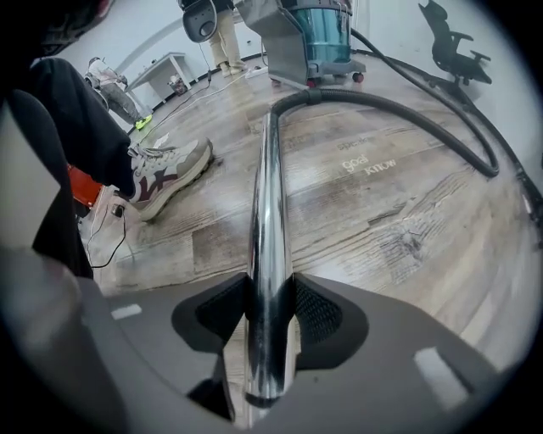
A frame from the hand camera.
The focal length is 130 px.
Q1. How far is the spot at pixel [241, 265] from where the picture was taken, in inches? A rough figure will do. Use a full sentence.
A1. The spot at pixel [241, 265] appears at a camera distance of 7 in.

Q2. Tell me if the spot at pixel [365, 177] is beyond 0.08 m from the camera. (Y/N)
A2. Y

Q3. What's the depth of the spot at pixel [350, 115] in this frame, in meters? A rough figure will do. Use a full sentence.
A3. The spot at pixel [350, 115] is at a depth of 0.26 m.

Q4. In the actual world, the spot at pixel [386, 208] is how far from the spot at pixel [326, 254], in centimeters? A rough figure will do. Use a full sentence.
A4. The straight-line distance between the spot at pixel [386, 208] and the spot at pixel [326, 254] is 13 cm.

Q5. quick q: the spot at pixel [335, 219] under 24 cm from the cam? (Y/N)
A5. Y

